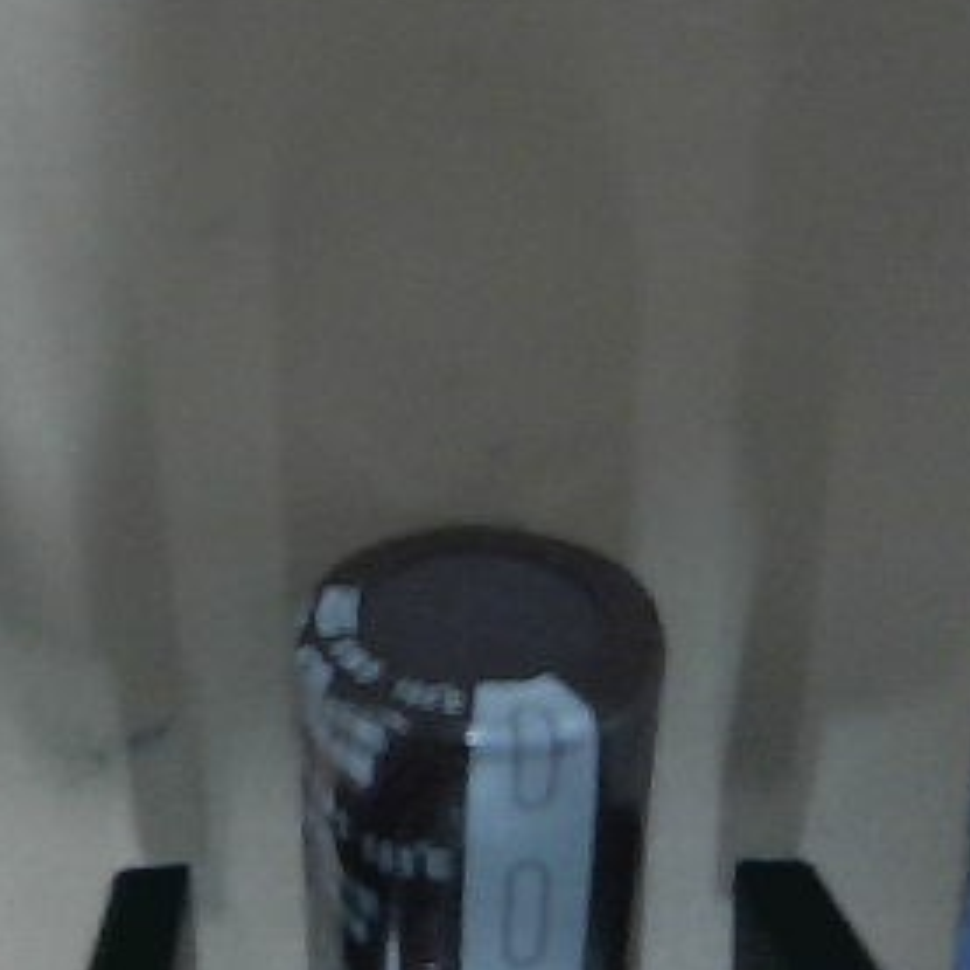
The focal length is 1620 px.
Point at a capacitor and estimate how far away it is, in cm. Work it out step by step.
Location: (481, 667)
Opposite edges: (306, 868), (639, 868)
Size in pixels = 639 - 306 = 333 px
Real size ≈ 2.7 cm
Distance from the camera = focal length * real size / size in pixels = 1620 * 2.7 / 333 = 13.1 cm
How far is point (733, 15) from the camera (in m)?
0.122
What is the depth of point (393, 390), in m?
0.137
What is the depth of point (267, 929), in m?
0.163
